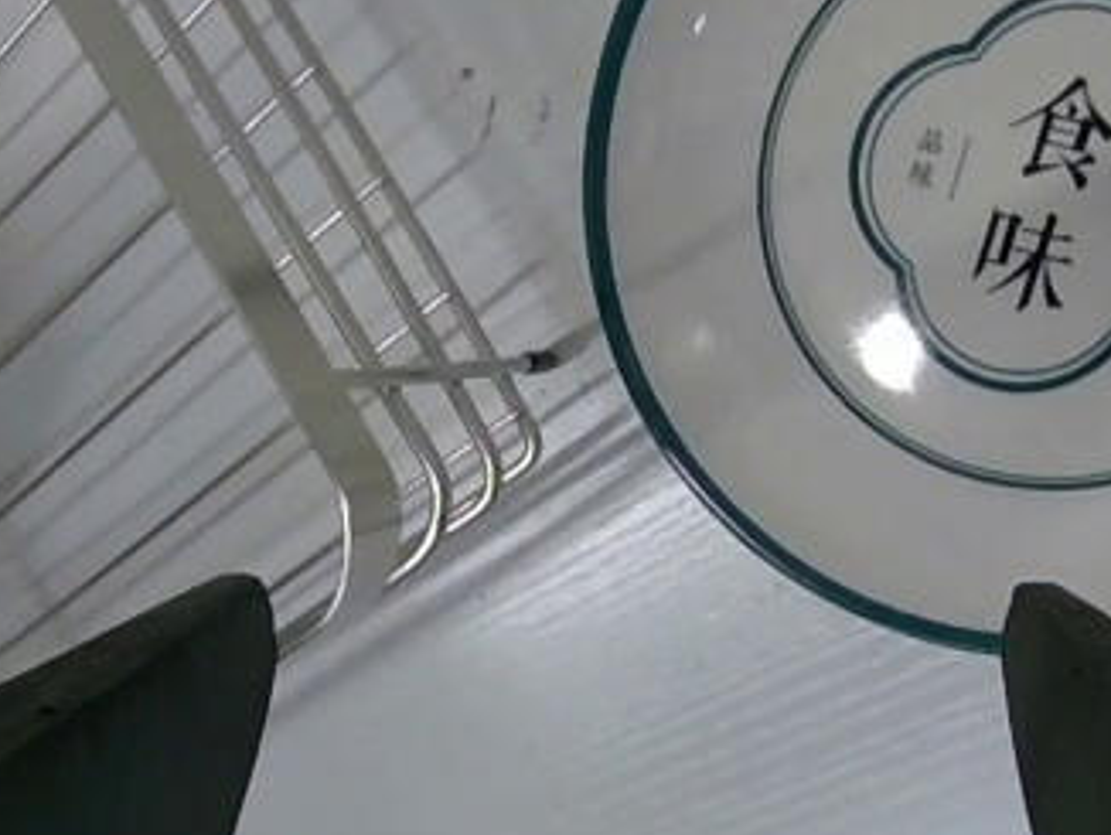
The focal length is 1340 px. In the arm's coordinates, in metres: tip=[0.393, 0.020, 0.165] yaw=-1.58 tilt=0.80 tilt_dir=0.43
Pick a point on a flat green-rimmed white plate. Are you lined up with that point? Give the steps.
Flat green-rimmed white plate: at (1082, 144)
Spot straight below the gripper: (935, 431)
Gap right in the picture ≈ 0.027 m
Gap up in the picture ≈ 0.057 m
Picture right, in the arm's axes = (cos(yaw), sin(yaw)) = (cos(-1.58), sin(-1.58)) = (-0.009, -1.000)
Picture up, in the arm's axes = (-sin(yaw), cos(yaw)) = (1.000, -0.009)
Move = gap right × picture right + gap up × picture up = 0.027 × (-0.009, -1.000) + 0.057 × (1.000, -0.009) = (0.057, -0.028) m
Goal = tip + move = (0.393, 0.020) + (0.057, -0.028) = (0.450, -0.008) m
Distance to move = √(0.057² + (-0.028)²) = 0.064 m
Lined up (within 0.02 m)? 0.064 ≥ 0.02, so no
